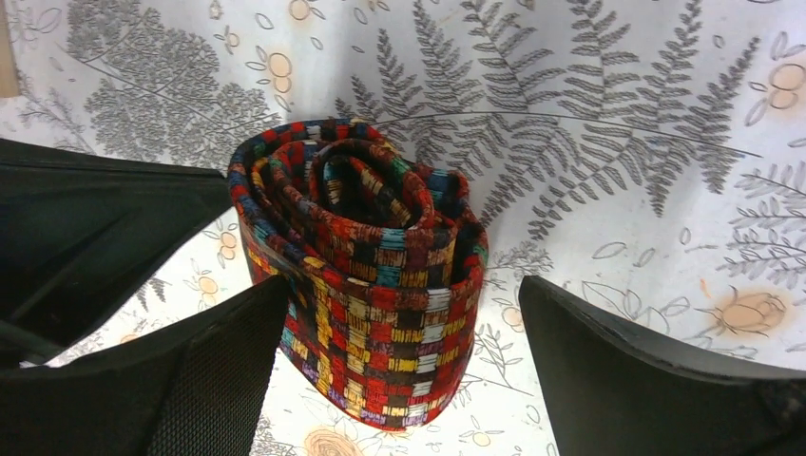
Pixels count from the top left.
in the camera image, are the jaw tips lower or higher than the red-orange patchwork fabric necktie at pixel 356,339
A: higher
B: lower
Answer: A: higher
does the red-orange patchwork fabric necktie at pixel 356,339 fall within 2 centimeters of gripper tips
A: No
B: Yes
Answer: A: No
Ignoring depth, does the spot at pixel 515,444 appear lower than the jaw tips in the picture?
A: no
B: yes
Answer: B: yes
